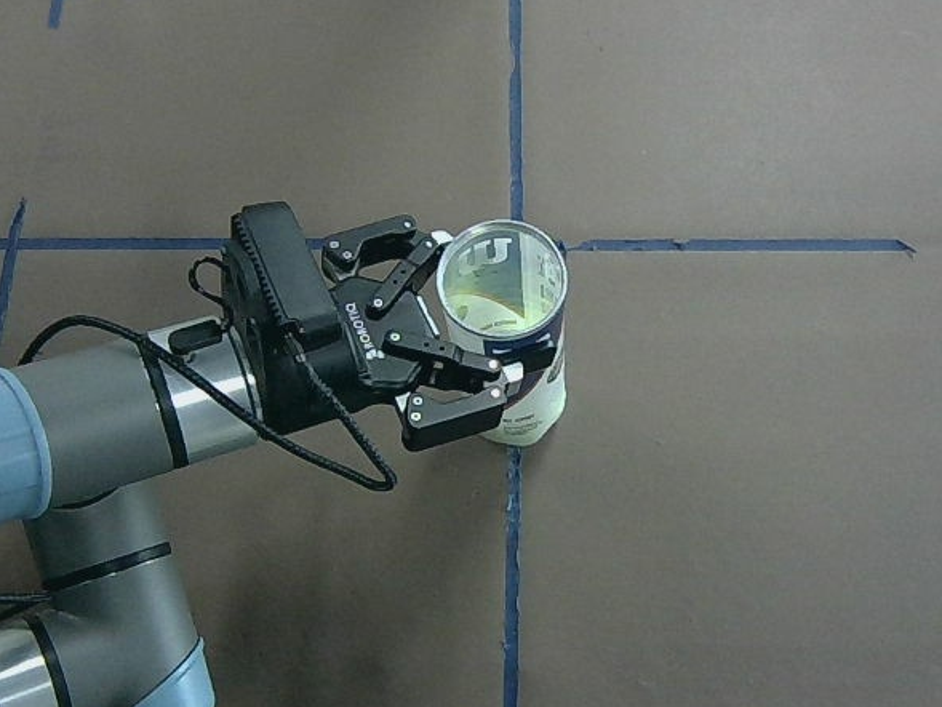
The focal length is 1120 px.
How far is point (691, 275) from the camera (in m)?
0.89
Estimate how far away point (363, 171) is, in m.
0.93
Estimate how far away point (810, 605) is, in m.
0.80
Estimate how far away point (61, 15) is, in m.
0.97
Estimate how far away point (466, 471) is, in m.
0.83
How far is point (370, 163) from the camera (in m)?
0.93
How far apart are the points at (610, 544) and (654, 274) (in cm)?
22.2
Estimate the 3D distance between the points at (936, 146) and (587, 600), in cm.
47.9
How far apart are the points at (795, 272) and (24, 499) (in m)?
0.59
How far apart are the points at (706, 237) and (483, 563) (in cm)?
31.6
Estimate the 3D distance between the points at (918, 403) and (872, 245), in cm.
13.6
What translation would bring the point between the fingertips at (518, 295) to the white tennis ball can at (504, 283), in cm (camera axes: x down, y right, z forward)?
-1.1, -1.1, 5.4
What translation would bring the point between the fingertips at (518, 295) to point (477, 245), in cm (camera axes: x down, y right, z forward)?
-3.1, -2.6, 0.7
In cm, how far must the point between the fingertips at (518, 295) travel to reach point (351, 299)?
10.4
